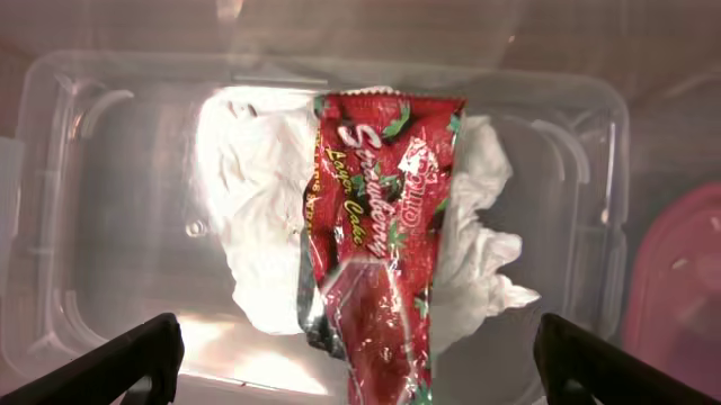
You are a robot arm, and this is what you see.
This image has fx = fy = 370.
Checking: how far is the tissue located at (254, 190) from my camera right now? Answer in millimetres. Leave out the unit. 180
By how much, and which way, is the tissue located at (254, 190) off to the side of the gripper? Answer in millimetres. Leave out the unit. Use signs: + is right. -52
